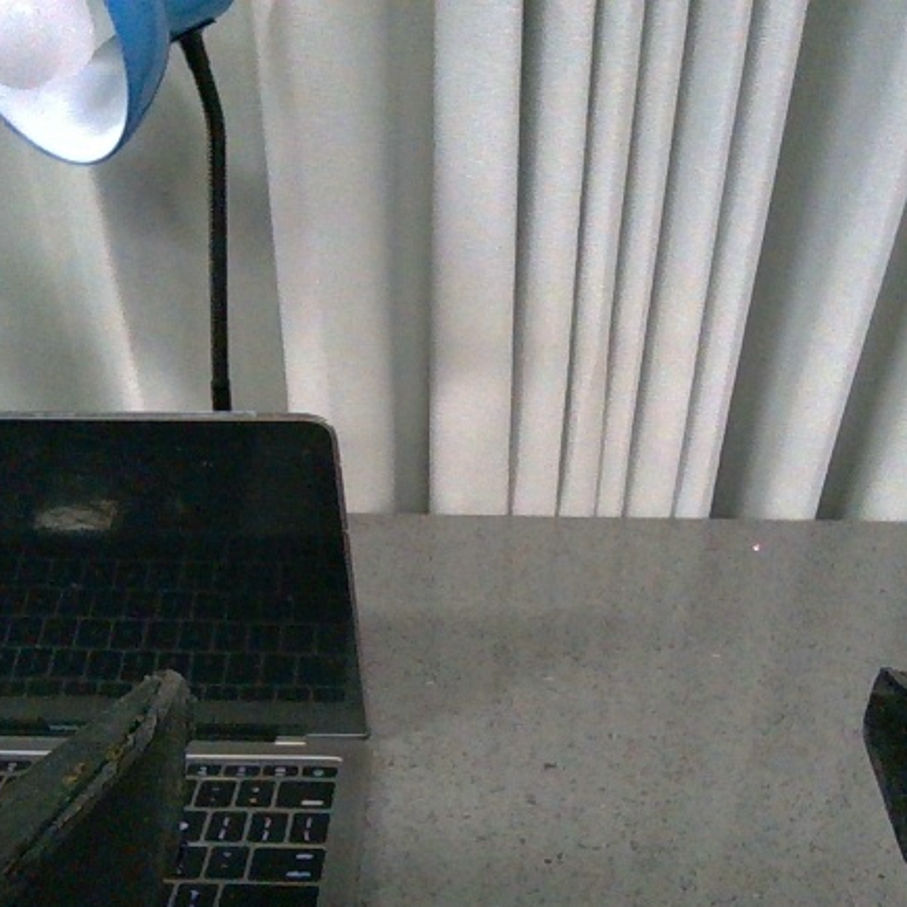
**I'm trying to aim at the blue lamp at <48, 63> — tell me the sideways and up/down shift.**
left: 7.0 inches; up: 2.3 inches

**How far is the blue lamp at <48, 63> from me, looking through this camera?**
approx. 13.7 inches

